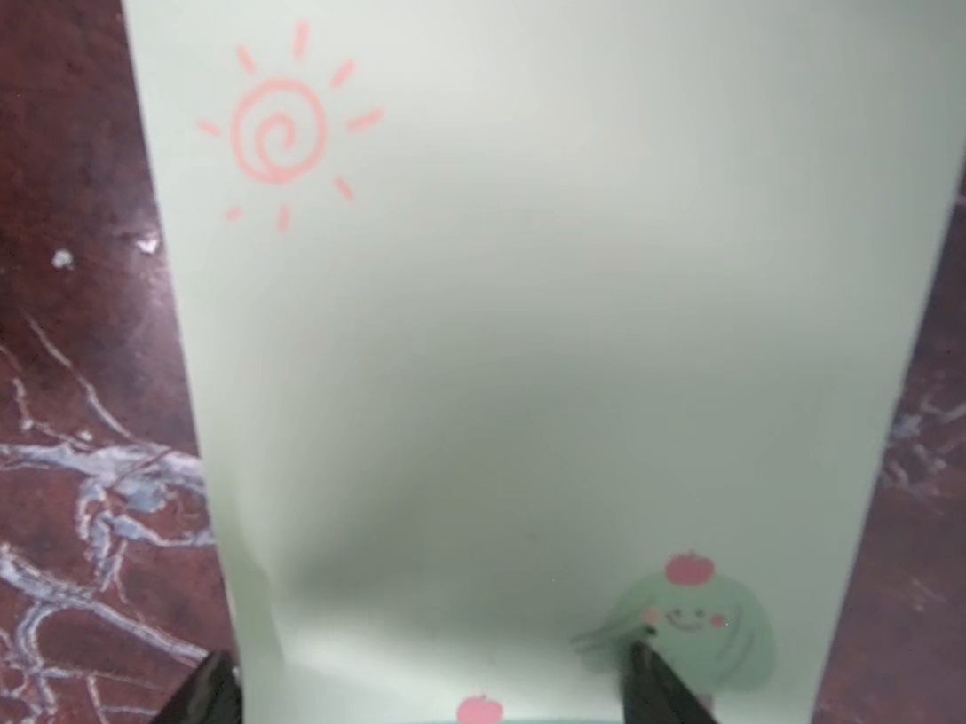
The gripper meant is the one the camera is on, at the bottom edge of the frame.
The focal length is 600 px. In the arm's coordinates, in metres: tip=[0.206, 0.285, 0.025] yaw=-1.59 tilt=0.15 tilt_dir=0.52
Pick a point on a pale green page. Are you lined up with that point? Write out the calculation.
Pale green page: pixel (556, 165)
Where the gripper would land: (431, 668)
Gap right in the image ≈ 0.014 m
Gap up in the image ≈ 0.074 m
Image right, in the arm's axes = (cos(yaw), sin(yaw)) = (cos(-1.59), sin(-1.59)) = (-0.019, -1.000)
Image up, in the arm's axes = (-sin(yaw), cos(yaw)) = (1.000, -0.019)
Move = gap right · image right + gap up · image up = 0.014 · (-0.019, -1.000) + 0.074 · (1.000, -0.019) = (0.074, -0.015) m
Target = tip + move = (0.206, 0.285) + (0.074, -0.015) = (0.280, 0.270) m
Length of the move = √(0.074² + (-0.015)²) = 0.076 m
Lined up (within 0.02 m)? 0.076 ≥ 0.02, so no
